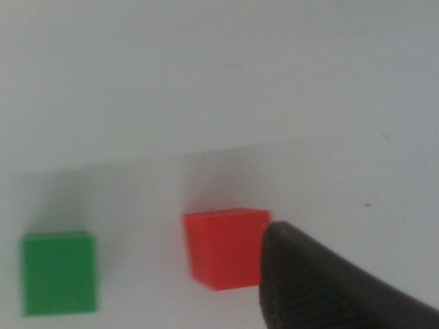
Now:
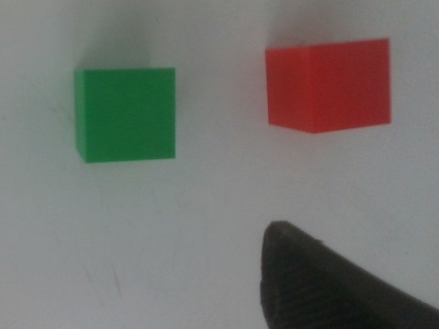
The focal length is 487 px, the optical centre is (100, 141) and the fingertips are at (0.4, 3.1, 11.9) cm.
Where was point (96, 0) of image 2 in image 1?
[40, 179]
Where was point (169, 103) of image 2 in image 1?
[92, 265]
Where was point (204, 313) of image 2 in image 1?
out of view
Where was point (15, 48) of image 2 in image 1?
out of view
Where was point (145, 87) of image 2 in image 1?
[71, 253]
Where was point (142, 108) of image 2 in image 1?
[69, 269]
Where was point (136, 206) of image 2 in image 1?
out of view
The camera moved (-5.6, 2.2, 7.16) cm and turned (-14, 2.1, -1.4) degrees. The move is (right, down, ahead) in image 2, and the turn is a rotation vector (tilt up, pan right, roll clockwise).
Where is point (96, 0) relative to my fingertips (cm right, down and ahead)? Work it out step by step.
In image 1: (40, 179)
Lens distortion: small
Without the rotation = (40, 179) rotated by (14, -2.1, 1.4) degrees = (21, 57)
Shift in x = 21 - 96 = -75 px
Pixels from centre = 21 - 100 = -79 px
Depth = (focal length * move right - pixels from centre * move ahead) / shift = (487 * (-5.6) - (-79) * 7.16) / (-75) = (-2727.2 - (-565.64)) / (-75) = -2161.56 / (-75) = 28.8 cm
Right of the camera = (x - centre x) * depth / focal length = (96 - 100) * 28.8 / 487 = -0.2 cm
Down from the camera = (y - centre y) * depth / focal length = (0 - 141) * 28.8 / 487 = -8.3 cm
Offset = (right, down, depth) - fingertips = (-0.2, -8.3, 28.8) - (0.4, 3.1, 11.9) = (-0.6, -11.4, 16.9) cm
Between the fingers? no
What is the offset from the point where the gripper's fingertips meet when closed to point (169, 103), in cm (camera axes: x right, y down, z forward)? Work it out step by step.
In image 1: (92, 265)
Lens distortion: small
Without the rotation = (92, 265) rotated by (14, -2.1, 1.4) degrees = (73, 143)
Shift in x = 73 - 169 = -96 px
Pixels from centre = 73 - 100 = -27 px
Depth = (focal length * move right - pixels from centre * move ahead) / shift = (487 * (-5.6) - (-27) * 7.16) / (-96) = (-2727.2 - (-193.32)) / (-96) = -2533.88 / (-96) = 26.4 cm
Right of the camera = (x - centre x) * depth / focal length = (169 - 100) * 26.4 / 487 = 3.7 cm
Down from the camera = (y - centre y) * depth / focal length = (103 - 141) * 26.4 / 487 = -2.1 cm
Offset = (right, down, depth) - fingertips = (3.7, -2.1, 26.4) - (0.4, 3.1, 11.9) = (3.3, -5.2, 14.5) cm
Between the fingers? no
